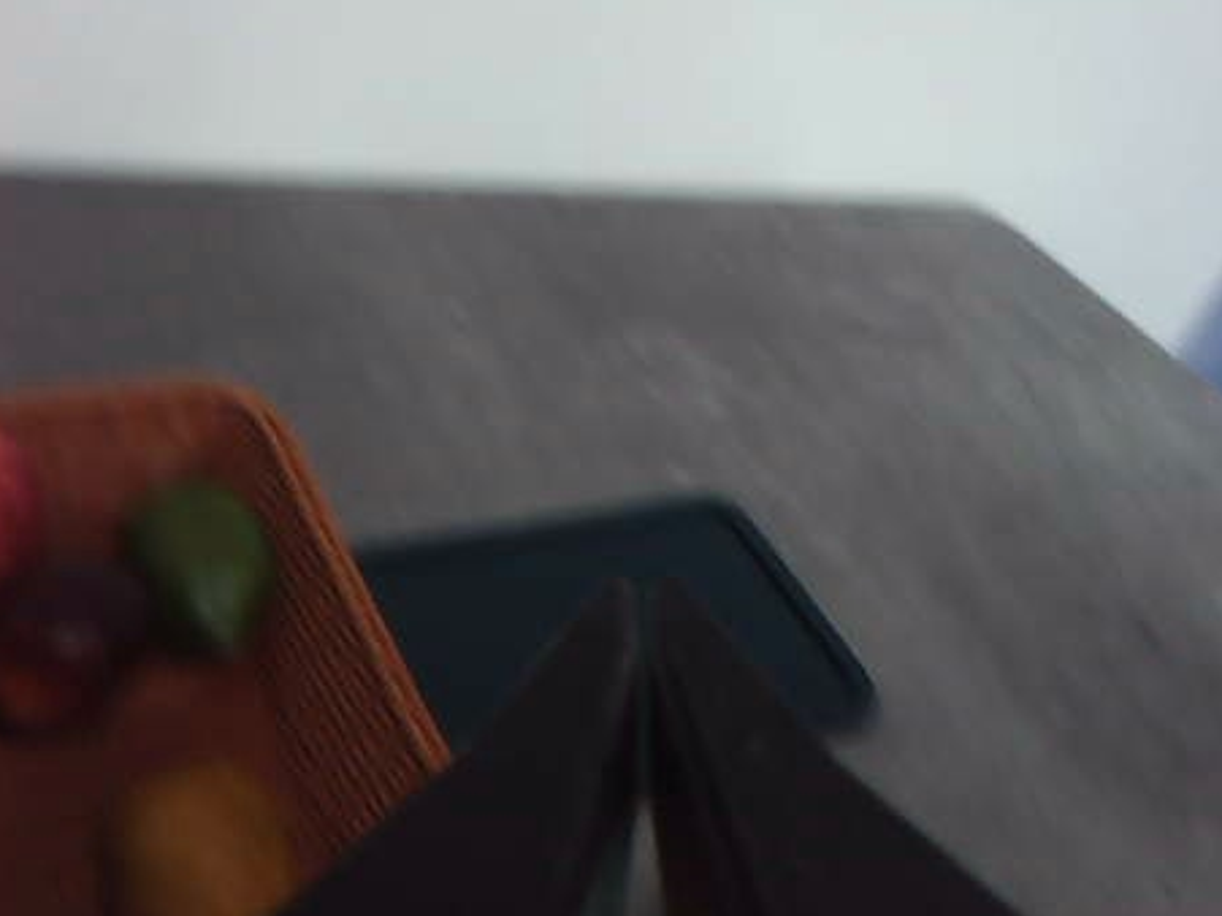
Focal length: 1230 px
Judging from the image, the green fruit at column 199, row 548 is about 0.070m long.
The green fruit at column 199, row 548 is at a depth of 0.488m.
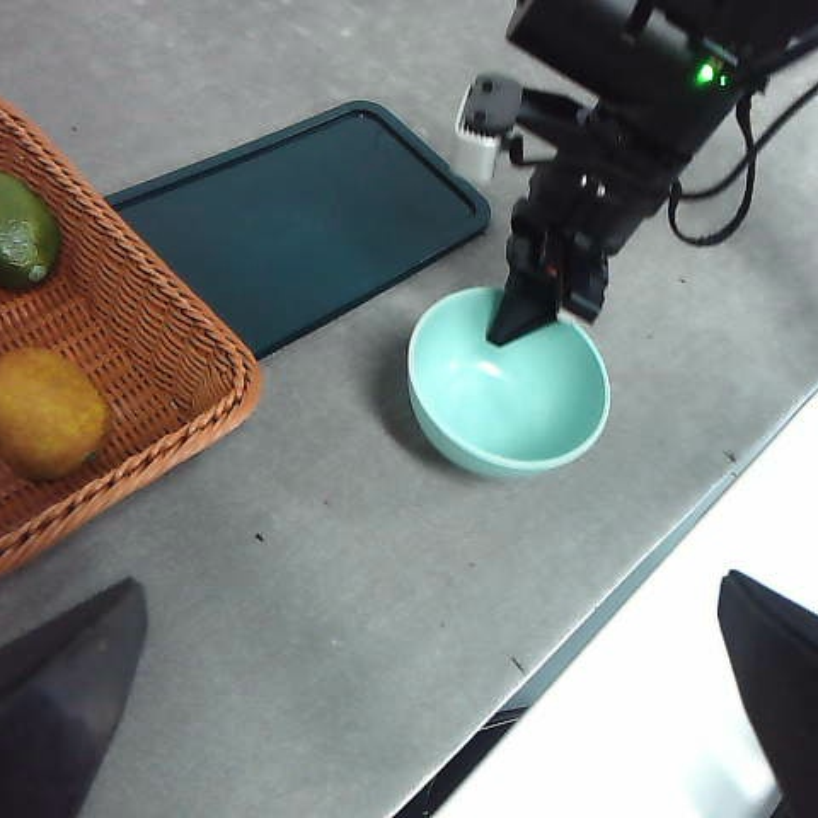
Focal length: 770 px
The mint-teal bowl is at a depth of 0.508m.
